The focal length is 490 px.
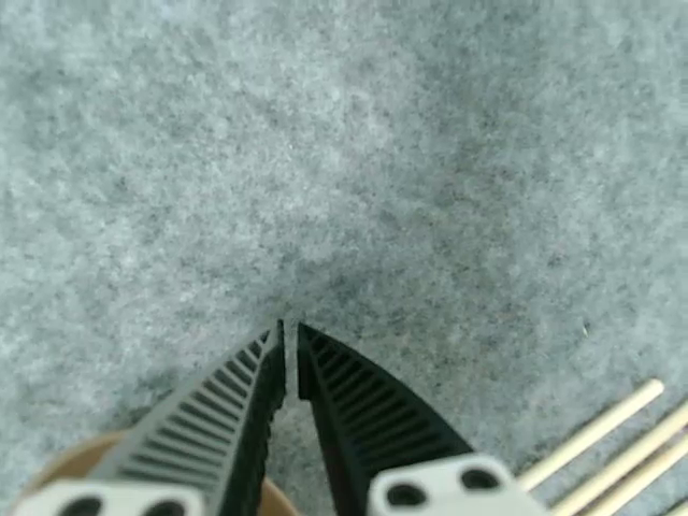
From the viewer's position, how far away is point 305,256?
0.436 ft

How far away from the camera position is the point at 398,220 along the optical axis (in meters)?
0.14

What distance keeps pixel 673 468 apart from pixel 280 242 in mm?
177

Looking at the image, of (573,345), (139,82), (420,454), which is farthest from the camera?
(573,345)

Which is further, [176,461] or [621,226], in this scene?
[621,226]

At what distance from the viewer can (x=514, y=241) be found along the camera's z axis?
148 mm

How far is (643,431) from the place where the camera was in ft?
0.59

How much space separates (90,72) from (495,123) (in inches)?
4.07

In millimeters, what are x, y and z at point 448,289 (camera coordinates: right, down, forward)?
(35, 12, 147)

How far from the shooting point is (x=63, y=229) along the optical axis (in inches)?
4.68

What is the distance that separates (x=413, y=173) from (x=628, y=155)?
0.07 meters

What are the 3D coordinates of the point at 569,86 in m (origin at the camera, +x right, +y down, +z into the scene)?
(0.067, -0.046, 0.138)

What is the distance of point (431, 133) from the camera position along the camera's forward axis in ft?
0.44

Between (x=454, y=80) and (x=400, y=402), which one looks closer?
(x=400, y=402)

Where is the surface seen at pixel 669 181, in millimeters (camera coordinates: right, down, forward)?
(105, -22, 153)

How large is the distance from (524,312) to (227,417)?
10.3 centimetres

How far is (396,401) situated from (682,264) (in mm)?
129

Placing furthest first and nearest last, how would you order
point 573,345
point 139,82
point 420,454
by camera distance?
point 573,345 > point 139,82 > point 420,454

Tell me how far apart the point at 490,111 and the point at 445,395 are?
8.7 centimetres

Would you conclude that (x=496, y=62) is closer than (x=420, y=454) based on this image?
No

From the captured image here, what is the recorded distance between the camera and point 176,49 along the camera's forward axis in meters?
0.11

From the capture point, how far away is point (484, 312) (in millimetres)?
152

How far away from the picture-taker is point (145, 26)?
114mm
